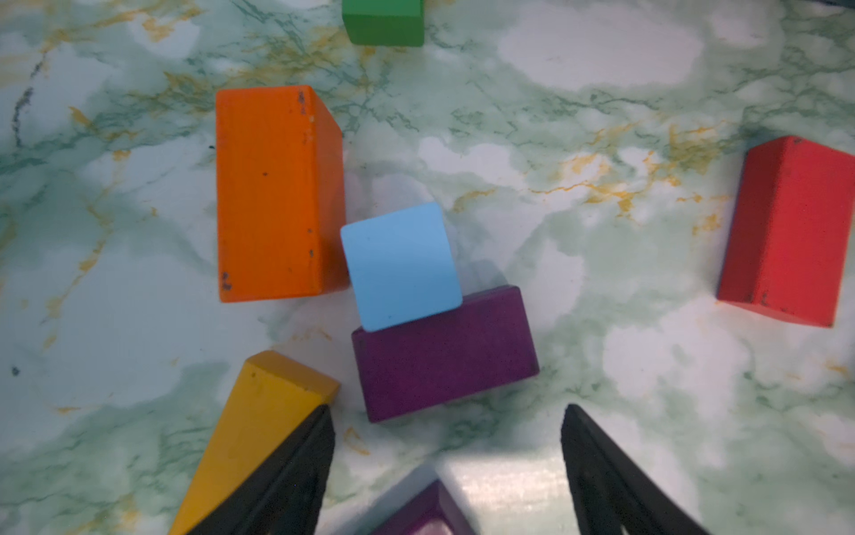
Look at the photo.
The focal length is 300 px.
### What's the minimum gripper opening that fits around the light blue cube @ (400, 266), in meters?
0.030

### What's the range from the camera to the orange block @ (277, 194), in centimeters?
8.7

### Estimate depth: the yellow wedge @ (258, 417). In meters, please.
0.097

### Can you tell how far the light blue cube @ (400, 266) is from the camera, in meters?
0.089

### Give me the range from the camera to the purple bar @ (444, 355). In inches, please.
4.0

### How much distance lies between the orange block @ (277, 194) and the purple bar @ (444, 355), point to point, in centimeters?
7.1

